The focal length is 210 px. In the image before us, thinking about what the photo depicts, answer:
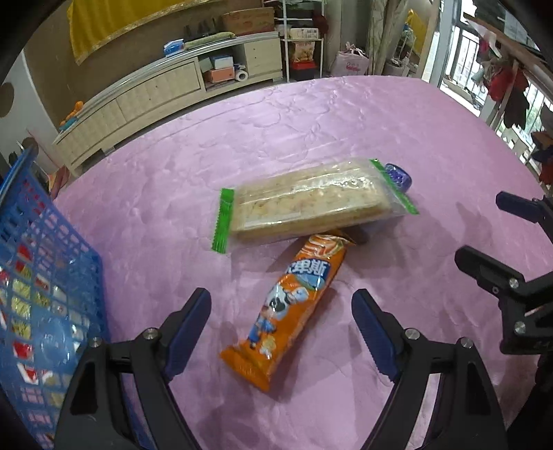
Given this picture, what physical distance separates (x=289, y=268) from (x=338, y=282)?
1.57 inches

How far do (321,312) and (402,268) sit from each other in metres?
0.074

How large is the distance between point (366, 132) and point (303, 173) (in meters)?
0.138

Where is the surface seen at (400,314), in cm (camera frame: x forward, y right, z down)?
(12.8, 8.7, 6.0)

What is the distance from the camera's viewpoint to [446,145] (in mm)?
228

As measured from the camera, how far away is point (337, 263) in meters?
0.132

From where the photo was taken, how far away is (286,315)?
111mm

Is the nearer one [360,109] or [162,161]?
[162,161]

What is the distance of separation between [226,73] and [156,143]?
1.174 meters

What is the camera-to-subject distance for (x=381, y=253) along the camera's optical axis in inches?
6.00

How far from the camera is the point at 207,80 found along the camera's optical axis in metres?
1.042

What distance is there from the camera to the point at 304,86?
0.303 meters

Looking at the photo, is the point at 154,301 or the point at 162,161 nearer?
the point at 154,301

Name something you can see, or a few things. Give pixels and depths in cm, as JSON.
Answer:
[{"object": "orange snack pack", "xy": [294, 307], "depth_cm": 11.3}, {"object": "pink quilted cover", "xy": [311, 117], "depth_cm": 25.0}]

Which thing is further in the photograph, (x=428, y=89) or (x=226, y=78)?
(x=226, y=78)

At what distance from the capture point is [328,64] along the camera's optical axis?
1.172 metres

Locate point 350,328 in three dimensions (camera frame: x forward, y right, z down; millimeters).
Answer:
(127, 47, 65)

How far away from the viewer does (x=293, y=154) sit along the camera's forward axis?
0.213 metres
